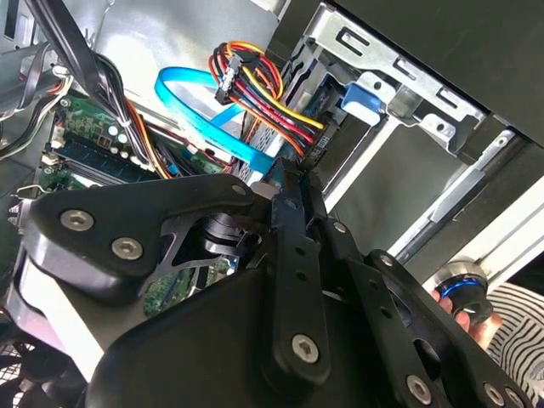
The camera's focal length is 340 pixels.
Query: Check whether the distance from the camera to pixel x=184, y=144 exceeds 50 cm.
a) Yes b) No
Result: b)
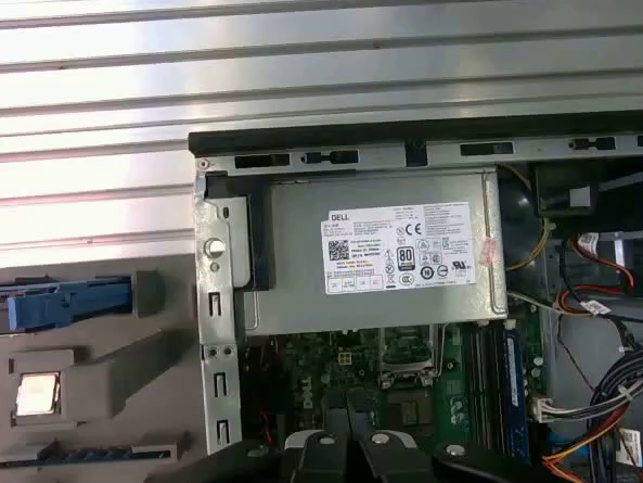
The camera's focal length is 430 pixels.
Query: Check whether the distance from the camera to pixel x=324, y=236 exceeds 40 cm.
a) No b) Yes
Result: a)
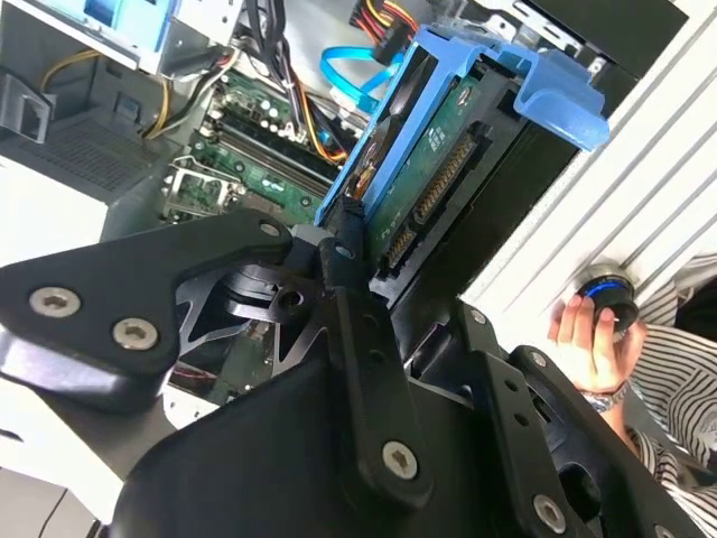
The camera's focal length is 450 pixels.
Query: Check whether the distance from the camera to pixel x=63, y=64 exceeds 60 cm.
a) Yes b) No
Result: b)
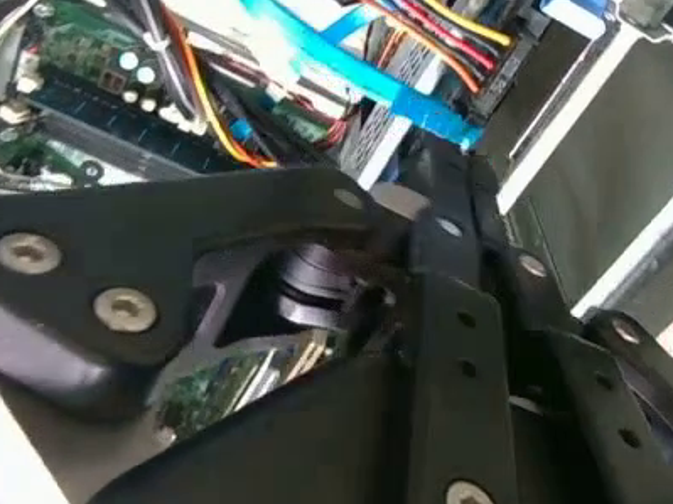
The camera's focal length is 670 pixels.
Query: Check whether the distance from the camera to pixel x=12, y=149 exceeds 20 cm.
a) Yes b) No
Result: a)
